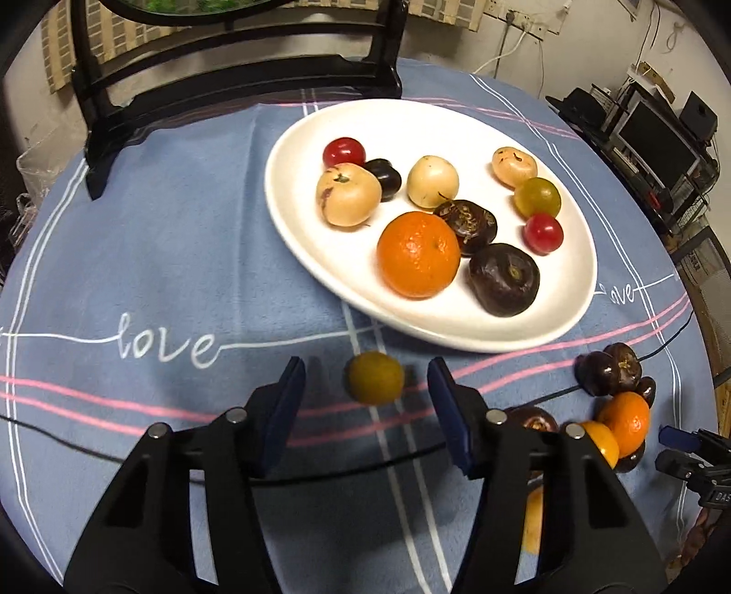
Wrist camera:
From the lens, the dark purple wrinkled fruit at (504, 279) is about 142 millimeters away.
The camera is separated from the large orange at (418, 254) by 131 millimeters.
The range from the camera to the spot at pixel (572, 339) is 163 millimeters.
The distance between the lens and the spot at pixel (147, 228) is 159 millimeters.
